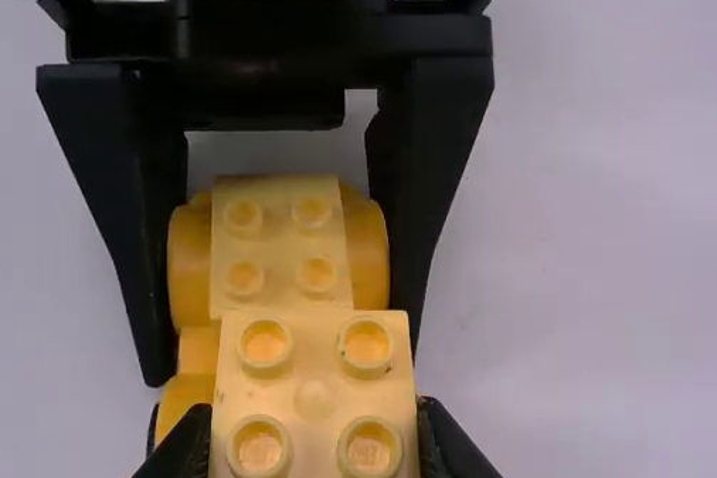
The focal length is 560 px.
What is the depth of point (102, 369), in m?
0.155
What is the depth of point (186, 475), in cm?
7.4
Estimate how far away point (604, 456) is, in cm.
14.8
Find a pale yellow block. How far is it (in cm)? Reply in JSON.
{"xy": [315, 474], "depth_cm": 8.2}
